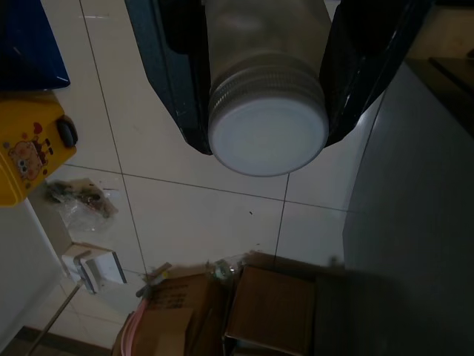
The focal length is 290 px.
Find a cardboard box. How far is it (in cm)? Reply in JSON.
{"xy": [272, 315], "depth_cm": 97.9}
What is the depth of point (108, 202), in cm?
117.3
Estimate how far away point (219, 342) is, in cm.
109.4
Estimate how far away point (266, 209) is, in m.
1.01
